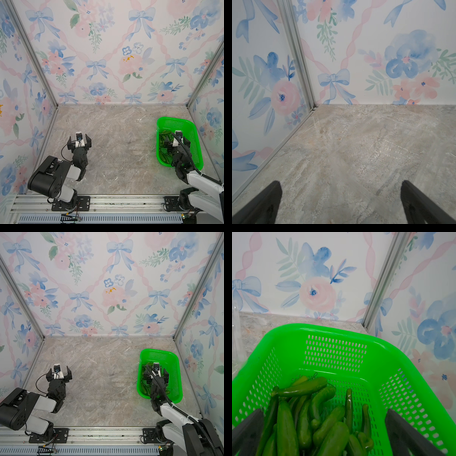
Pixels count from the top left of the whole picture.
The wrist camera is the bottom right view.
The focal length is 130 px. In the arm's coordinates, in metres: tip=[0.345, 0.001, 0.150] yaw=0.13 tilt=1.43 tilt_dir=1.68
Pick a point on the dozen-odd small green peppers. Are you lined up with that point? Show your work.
Dozen-odd small green peppers: at (303, 389)
Spot straight below the gripper: (318, 446)
Offset right in the picture ≈ -0.028 m
Offset up in the picture ≈ 0.083 m
Picture right, in the arm's axes = (cos(yaw), sin(yaw)) = (cos(0.13), sin(0.13)) = (0.992, 0.130)
Picture up, in the arm's axes = (-sin(yaw), cos(yaw)) = (-0.130, 0.992)
Move = offset right * picture right + offset up * picture up = -0.028 * (0.992, 0.130) + 0.083 * (-0.130, 0.992) = (-0.039, 0.079) m
New position = tip + move = (0.345, 0.001) + (-0.039, 0.079) = (0.306, 0.080) m
Distance to move = sqrt((-0.039)^2 + 0.079^2) = 0.088 m
Lined up (within 0.02 m)? 0.088 >= 0.02, so no
